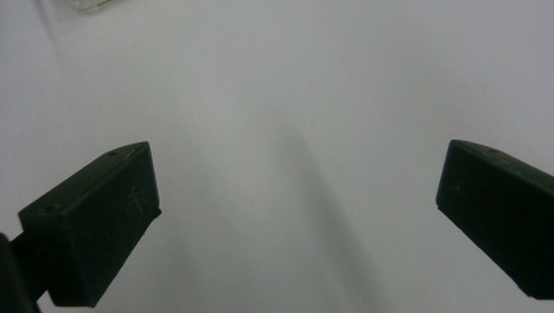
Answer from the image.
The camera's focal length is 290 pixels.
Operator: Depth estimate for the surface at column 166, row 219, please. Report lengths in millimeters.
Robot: Roughly 169 mm.
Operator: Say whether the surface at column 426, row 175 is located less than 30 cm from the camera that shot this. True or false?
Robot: True.
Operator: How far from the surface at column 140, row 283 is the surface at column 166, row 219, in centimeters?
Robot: Roughly 3.8 cm.
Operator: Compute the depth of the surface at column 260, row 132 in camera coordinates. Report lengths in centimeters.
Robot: Roughly 18.3 cm.
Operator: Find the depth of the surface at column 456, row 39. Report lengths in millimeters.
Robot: Roughly 201 mm.
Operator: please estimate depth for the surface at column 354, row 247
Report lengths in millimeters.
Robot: Roughly 166 mm.
